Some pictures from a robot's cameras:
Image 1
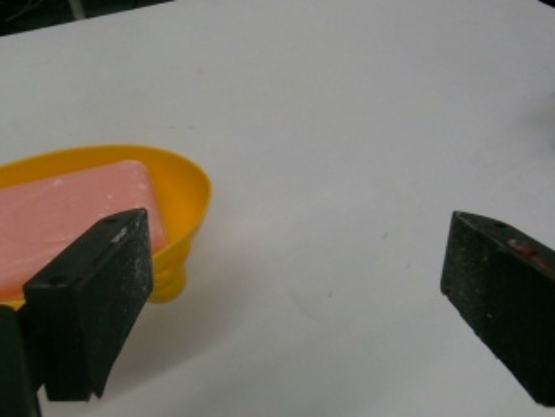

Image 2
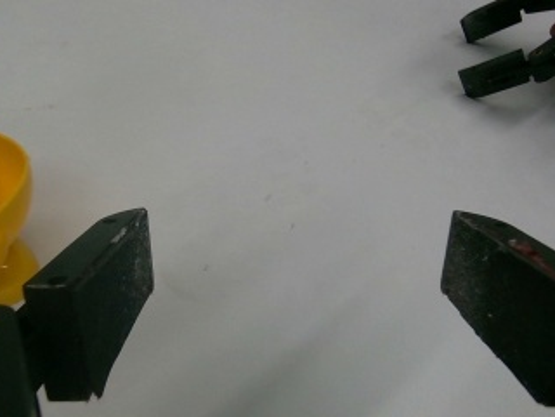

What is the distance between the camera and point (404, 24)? The camera is 33.6 centimeters from point (404, 24).
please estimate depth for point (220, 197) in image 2 Around 20.7 centimeters.
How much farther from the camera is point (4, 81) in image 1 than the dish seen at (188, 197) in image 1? About 10.1 centimeters further away.
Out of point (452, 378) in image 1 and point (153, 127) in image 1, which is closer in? Pretty sure it's point (452, 378) in image 1.
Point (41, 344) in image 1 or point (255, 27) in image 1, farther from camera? Point (255, 27) in image 1 is the more distant one.
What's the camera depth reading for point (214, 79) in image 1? Roughly 30.6 centimeters.
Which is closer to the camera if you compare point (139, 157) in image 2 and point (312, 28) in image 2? Point (139, 157) in image 2 is closer.
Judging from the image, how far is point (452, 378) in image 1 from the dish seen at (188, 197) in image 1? 15.4 centimeters or so.
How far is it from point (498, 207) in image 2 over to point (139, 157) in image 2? That's roughly 21.2 centimeters.
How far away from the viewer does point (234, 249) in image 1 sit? 21.3 centimeters or so.
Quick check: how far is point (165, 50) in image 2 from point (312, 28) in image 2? About 12.5 centimeters.
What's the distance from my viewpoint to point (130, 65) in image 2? Roughly 26.5 centimeters.
